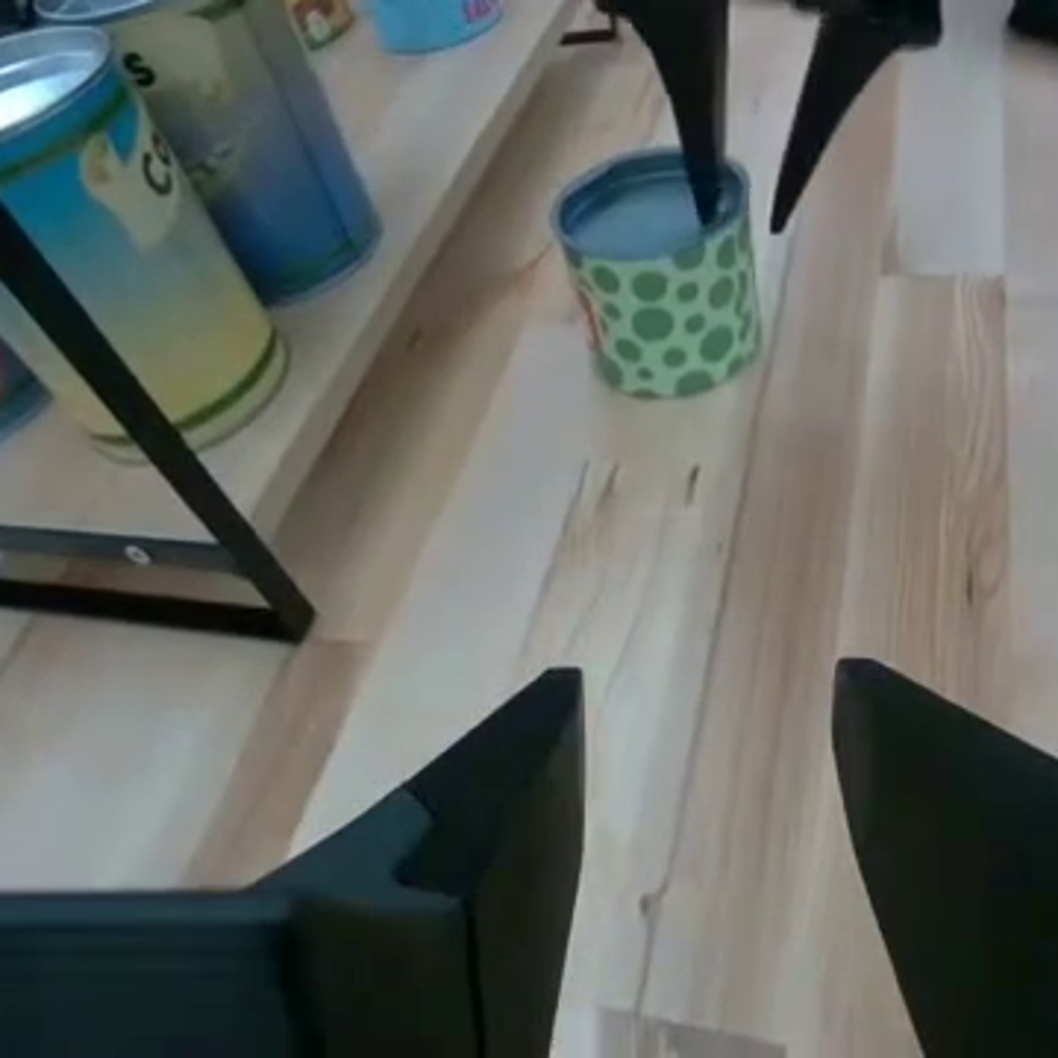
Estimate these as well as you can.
Q: Determine the distance from the blue-topped can located at (213, 60) to the green-dotted can located at (656, 265). Use cm. Return JSON.
A: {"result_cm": 14.1}
Q: How broad is the green-dotted can located at (656, 265) (cm)? Return JSON.
A: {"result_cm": 5.8}
